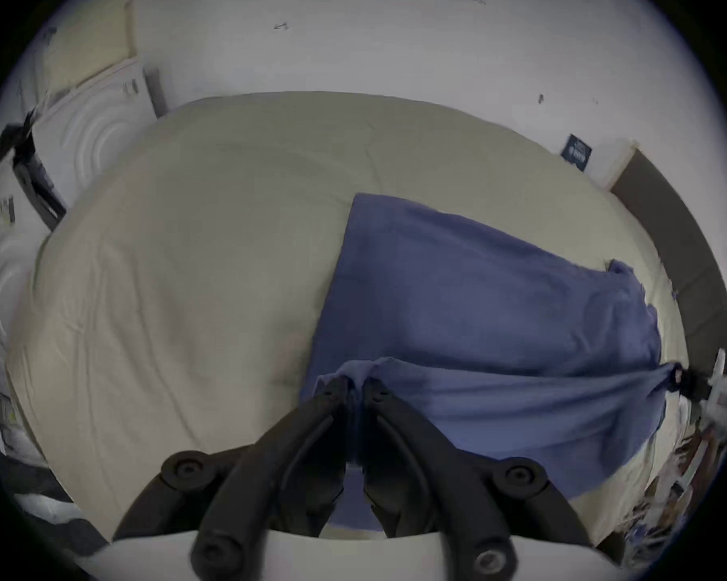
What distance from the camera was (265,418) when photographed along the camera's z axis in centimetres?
13.1

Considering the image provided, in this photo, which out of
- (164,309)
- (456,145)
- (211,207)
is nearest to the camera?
(164,309)

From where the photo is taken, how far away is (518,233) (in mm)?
256

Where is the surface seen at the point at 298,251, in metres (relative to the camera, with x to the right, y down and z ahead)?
(-0.057, -0.035, 0.195)

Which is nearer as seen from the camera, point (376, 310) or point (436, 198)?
point (376, 310)

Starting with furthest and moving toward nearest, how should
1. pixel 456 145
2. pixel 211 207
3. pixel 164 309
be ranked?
pixel 456 145
pixel 211 207
pixel 164 309

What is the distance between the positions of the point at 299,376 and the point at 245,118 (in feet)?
1.728

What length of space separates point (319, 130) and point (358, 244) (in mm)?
277

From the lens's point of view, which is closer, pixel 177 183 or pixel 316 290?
pixel 316 290

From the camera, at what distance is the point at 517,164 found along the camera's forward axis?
39.5 cm

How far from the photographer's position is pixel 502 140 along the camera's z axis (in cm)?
48.4

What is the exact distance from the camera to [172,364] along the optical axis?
13.6 centimetres

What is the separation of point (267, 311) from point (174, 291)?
9.9 cm

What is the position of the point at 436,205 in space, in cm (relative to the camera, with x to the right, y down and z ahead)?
(8.8, -10.1, 25.1)

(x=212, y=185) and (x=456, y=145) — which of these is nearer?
(x=212, y=185)

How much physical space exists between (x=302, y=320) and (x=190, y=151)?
0.387m

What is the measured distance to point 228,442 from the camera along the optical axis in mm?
119

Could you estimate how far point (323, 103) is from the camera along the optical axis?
0.436m

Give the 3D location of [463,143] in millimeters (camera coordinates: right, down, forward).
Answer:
(217, -313, 391)

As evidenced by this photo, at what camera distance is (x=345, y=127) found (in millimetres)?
347

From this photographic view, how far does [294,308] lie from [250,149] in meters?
0.280

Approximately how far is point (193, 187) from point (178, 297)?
6.59 inches

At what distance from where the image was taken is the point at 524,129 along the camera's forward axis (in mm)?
618
